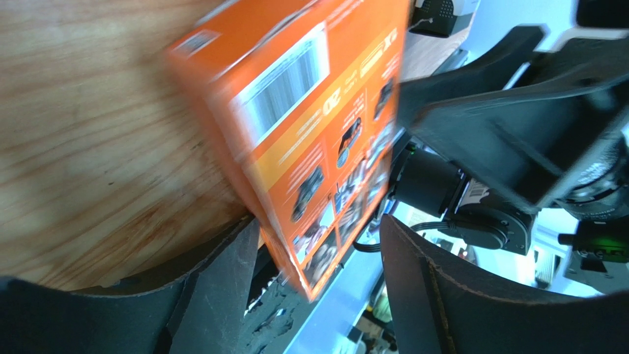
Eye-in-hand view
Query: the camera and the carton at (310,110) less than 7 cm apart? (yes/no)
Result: no
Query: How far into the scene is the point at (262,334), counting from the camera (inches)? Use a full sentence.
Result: Along the camera's viewing axis, the point at (262,334) is 8.5 in out.
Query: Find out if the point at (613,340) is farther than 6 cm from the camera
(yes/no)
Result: no
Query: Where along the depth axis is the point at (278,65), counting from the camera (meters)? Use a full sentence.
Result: The camera sees the point at (278,65) at a depth of 0.088 m.
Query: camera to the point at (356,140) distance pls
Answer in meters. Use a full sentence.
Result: From where the picture was taken, the point at (356,140) is about 0.155 m away.
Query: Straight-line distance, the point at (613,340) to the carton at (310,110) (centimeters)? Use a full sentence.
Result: The estimated distance from the carton at (310,110) to the point at (613,340) is 9.5 cm.
